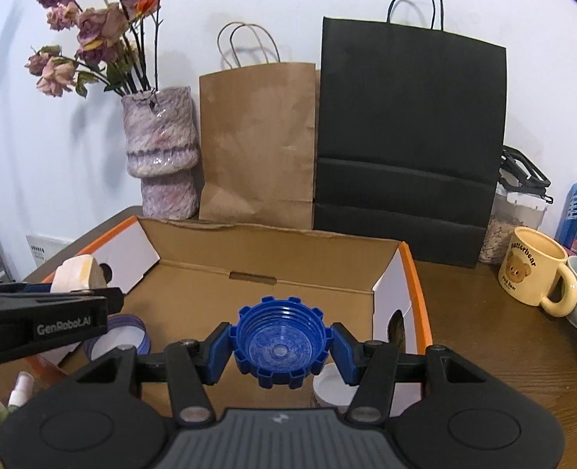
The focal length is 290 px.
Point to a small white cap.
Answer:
[332, 387]

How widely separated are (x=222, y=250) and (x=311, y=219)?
16.1cm

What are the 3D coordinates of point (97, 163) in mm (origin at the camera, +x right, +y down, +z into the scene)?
(-486, -192, 613)

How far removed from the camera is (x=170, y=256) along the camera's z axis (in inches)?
14.14

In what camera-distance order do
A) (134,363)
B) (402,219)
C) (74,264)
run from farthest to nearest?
(402,219), (74,264), (134,363)

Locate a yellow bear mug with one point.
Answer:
[535, 271]

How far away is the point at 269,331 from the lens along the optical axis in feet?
0.459

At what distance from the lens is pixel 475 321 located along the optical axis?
10.49 inches

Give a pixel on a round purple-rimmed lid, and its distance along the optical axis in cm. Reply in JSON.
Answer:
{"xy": [119, 336], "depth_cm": 23.9}

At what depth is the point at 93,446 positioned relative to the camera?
1.33 inches

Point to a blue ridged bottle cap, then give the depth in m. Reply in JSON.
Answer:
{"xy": [281, 342], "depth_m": 0.136}

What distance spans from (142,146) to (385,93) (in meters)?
0.367

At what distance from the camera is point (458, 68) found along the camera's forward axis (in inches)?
10.84

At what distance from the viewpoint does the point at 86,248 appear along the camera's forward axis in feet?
0.858

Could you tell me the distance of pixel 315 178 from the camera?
1.295 feet

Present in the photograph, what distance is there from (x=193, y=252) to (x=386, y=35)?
0.370 meters

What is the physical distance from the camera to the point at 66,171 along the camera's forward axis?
25.60 inches

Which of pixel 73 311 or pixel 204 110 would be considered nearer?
pixel 73 311

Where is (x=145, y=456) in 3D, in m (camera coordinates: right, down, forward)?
(-0.026, 0.039, 0.036)

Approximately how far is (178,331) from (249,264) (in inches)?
4.55

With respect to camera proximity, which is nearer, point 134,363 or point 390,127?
point 134,363
